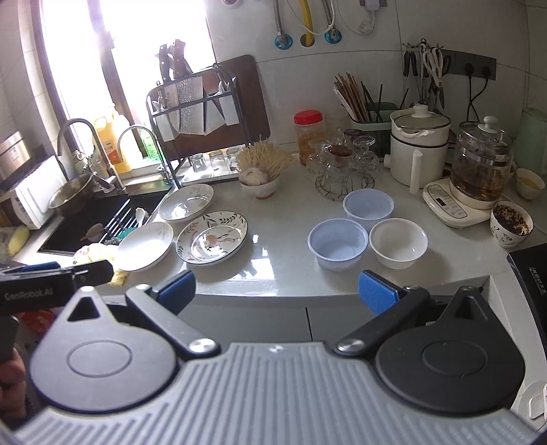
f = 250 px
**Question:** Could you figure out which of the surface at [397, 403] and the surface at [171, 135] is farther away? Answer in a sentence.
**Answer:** Of the pair the surface at [397, 403] and the surface at [171, 135], the one farther out is the surface at [171, 135].

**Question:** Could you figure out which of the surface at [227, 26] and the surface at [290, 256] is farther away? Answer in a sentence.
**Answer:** Of the pair the surface at [227, 26] and the surface at [290, 256], the one farther out is the surface at [227, 26].

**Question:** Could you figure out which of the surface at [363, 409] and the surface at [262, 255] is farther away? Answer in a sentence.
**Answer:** Of the pair the surface at [363, 409] and the surface at [262, 255], the one farther out is the surface at [262, 255].

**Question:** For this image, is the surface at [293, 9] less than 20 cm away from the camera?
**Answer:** no

